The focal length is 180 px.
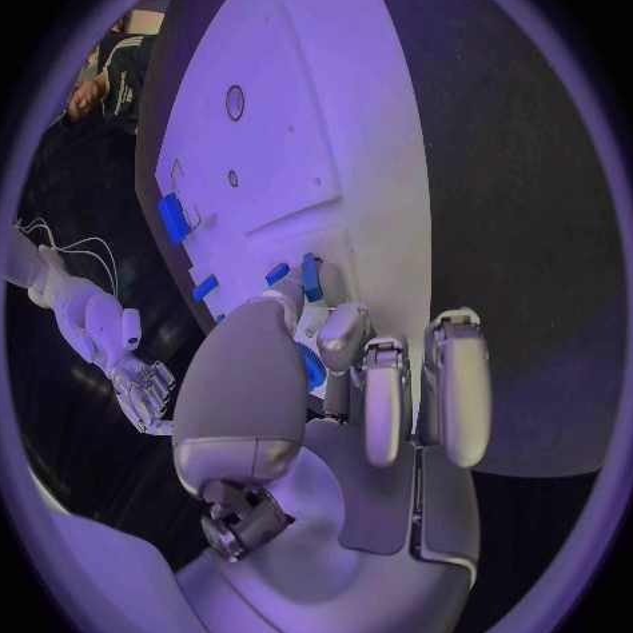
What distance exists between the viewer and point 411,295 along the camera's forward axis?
0.366 ft

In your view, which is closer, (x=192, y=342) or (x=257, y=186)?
(x=257, y=186)

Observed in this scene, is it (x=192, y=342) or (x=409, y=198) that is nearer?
(x=409, y=198)

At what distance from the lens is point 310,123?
0.079m

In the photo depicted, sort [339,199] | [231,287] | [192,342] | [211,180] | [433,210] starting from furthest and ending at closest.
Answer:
[192,342], [231,287], [211,180], [339,199], [433,210]

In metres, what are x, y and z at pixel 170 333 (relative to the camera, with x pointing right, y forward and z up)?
(-0.881, 0.893, -0.082)

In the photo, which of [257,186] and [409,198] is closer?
[409,198]

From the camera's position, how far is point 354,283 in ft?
0.413

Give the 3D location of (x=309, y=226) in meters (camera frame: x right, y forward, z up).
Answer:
(-0.005, 0.125, 0.052)

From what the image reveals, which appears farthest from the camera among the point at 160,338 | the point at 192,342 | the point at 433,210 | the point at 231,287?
the point at 192,342

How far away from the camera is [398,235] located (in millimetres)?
96

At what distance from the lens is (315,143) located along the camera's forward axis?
0.279 feet

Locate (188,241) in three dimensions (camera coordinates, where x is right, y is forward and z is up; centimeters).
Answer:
(-22.0, 26.0, 10.4)

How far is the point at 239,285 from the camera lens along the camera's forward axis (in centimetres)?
21.9

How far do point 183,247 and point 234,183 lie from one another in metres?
0.249

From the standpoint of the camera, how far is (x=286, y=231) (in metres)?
0.138

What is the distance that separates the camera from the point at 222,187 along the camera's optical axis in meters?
0.142

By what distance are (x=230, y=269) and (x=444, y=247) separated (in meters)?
0.221

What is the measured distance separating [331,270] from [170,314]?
1.154 meters

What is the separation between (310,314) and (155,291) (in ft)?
3.569

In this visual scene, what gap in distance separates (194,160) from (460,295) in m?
0.252

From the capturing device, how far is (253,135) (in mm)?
97

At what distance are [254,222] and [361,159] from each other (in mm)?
97
